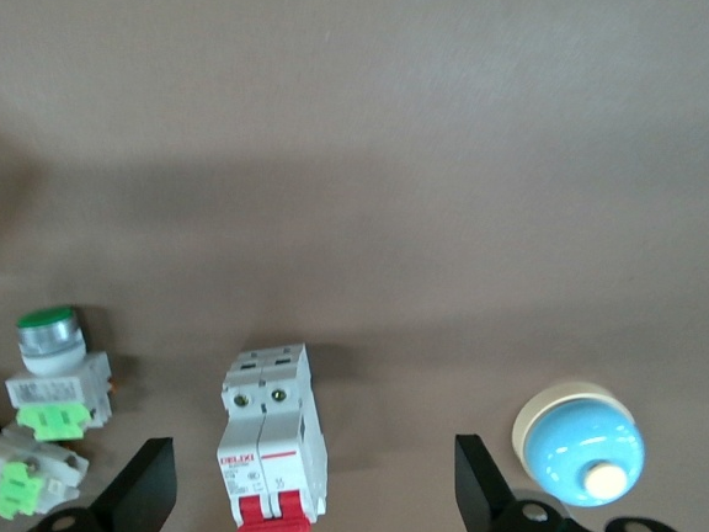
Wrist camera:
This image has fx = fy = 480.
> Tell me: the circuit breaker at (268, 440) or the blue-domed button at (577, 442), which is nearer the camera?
circuit breaker
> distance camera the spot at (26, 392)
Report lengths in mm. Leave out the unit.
230
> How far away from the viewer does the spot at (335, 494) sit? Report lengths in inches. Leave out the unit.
11.2
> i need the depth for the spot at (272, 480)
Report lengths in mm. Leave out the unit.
203
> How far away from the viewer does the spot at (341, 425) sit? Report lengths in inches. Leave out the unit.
10.7
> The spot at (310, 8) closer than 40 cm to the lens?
yep
